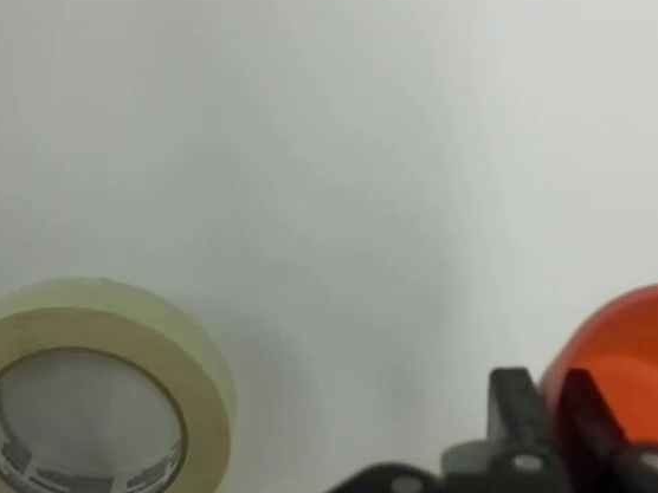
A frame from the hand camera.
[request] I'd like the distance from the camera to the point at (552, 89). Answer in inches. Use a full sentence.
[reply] From the viewpoint of this photo, the point at (552, 89) is 12.6 in away.
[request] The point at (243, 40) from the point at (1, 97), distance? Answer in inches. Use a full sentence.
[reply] The distance of the point at (243, 40) from the point at (1, 97) is about 3.5 in.
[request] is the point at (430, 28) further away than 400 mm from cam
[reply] No.
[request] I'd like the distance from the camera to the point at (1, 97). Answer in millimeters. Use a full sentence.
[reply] The depth of the point at (1, 97) is 319 mm.
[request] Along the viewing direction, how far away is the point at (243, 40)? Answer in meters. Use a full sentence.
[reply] The depth of the point at (243, 40) is 0.312 m.
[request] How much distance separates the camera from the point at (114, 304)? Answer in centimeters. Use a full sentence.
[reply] In camera coordinates, the point at (114, 304) has a depth of 33.4 cm.
